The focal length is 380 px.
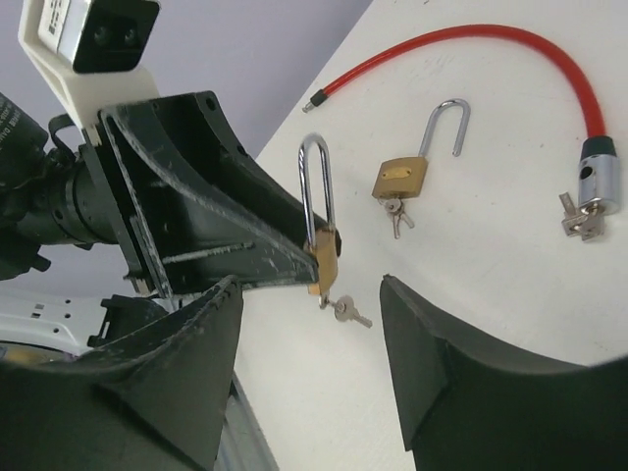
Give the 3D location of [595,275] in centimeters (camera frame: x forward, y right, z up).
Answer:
(27.1, 20.0, -2.6)

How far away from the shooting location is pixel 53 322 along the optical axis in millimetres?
416

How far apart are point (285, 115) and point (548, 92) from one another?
1.703ft

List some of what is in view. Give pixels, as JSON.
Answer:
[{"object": "small silver key", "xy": [345, 311]}]

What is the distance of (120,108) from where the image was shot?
168mm

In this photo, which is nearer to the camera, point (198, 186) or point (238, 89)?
point (198, 186)

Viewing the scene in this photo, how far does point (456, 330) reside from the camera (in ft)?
0.30

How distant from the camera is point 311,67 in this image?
2.505ft

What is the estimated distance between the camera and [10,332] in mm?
403

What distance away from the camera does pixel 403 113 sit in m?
0.49

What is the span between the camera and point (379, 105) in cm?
52.8

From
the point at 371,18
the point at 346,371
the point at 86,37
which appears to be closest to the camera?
the point at 86,37

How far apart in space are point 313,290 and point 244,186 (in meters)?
0.07

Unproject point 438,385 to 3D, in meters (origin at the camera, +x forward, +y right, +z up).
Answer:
(0.081, 0.026, -0.031)

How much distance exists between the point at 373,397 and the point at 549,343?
15.2cm

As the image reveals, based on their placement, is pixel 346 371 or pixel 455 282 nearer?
pixel 455 282

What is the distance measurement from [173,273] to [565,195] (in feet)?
0.99

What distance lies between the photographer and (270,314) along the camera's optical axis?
486 mm
